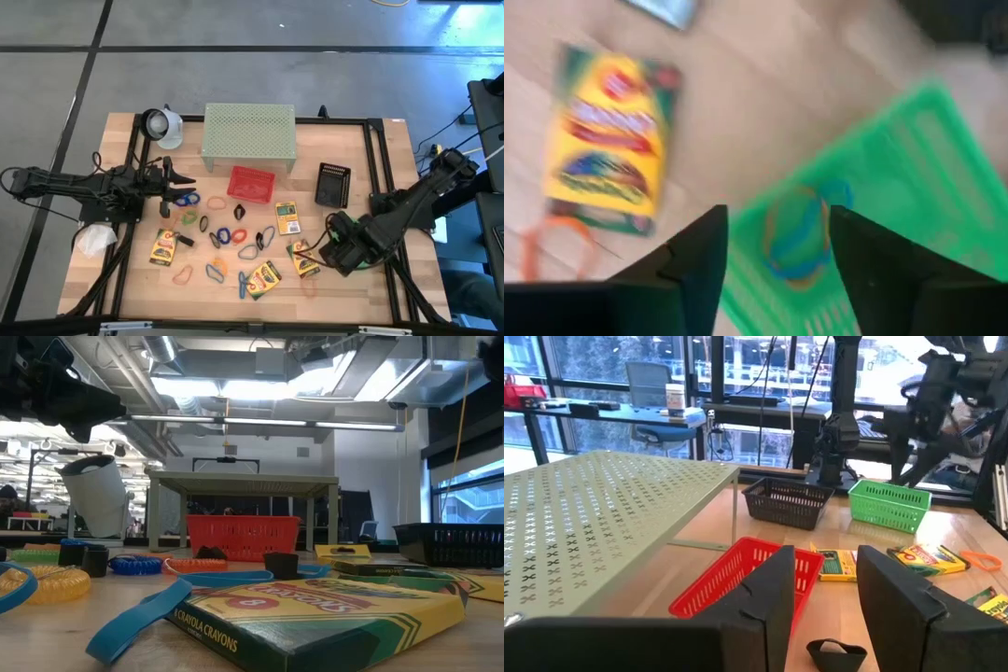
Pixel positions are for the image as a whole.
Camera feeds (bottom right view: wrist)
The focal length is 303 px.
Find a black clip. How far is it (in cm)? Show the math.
Location: (836, 653)
Endpoints: (810, 655), (866, 655)
Size in pixels = 866 − 810 = 56 px
Real size ≈ 5.3 cm
Depth = focal length × real size / size in pixels = 303 × 5.3 / 56 = 28.7 cm
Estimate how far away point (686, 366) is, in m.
2.87
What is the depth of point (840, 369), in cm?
64.5
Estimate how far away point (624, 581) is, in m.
0.19
